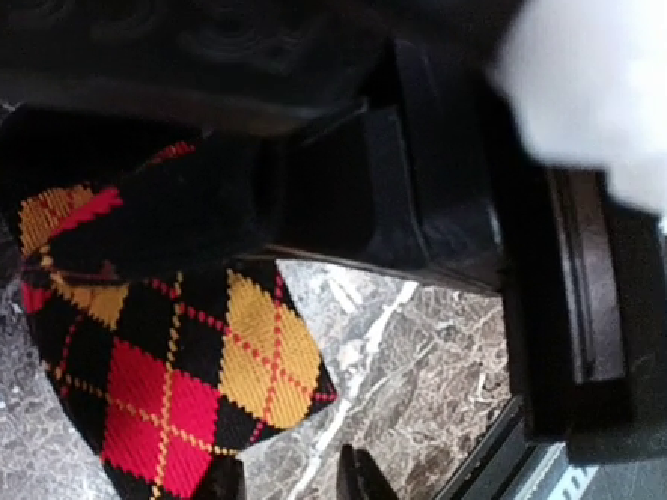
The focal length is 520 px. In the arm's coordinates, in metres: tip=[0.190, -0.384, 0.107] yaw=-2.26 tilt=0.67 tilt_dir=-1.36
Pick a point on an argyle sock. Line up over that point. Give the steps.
Argyle sock: at (179, 351)
Spot straight below the gripper: (182, 377)
Offset right in the picture ≈ -0.001 m
Offset up in the picture ≈ 0.009 m
Picture right, in the arm's axes = (cos(yaw), sin(yaw)) = (cos(-2.26), sin(-2.26)) = (-0.636, -0.772)
Picture up, in the arm's axes = (-sin(yaw), cos(yaw)) = (0.772, -0.636)
Move = offset right × picture right + offset up × picture up = -0.001 × (-0.636, -0.772) + 0.009 × (0.772, -0.636) = (0.008, -0.005) m
New position = tip + move = (0.190, -0.384) + (0.008, -0.005) = (0.198, -0.389) m
Length of the move = √(0.008² + (-0.005)²) = 0.009 m
Lined up before the move (within 0.02 m)? 0.009 < 0.02, so yes
